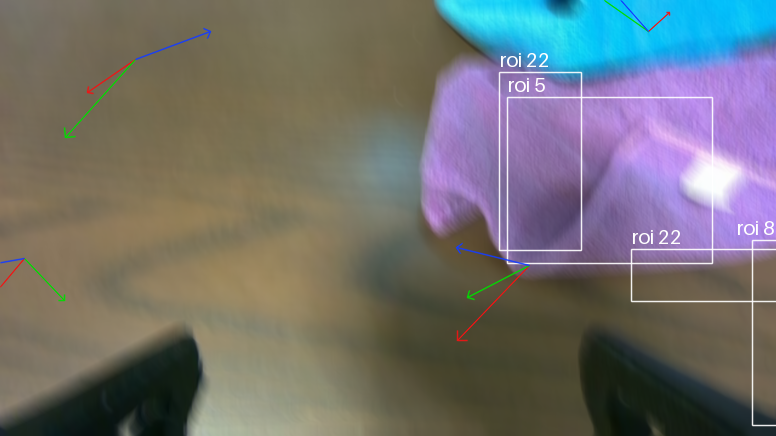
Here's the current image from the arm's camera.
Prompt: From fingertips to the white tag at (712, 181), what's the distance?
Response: approximately 21.9cm

